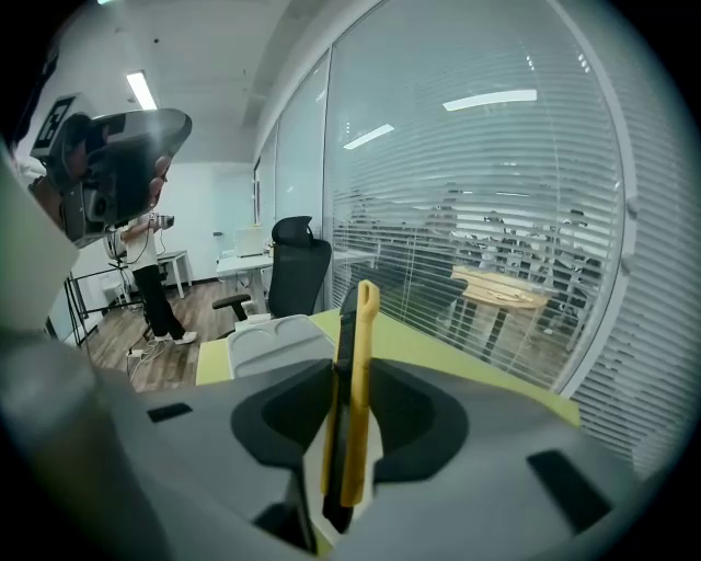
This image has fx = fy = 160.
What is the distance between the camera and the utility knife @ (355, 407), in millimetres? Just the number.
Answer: 88
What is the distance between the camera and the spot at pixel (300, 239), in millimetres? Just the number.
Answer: 855
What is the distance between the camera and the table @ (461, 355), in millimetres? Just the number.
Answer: 377
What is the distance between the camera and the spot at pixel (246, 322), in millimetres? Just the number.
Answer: 944
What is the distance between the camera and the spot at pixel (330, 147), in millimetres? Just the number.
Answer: 720
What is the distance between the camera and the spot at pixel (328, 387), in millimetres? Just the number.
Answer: 93
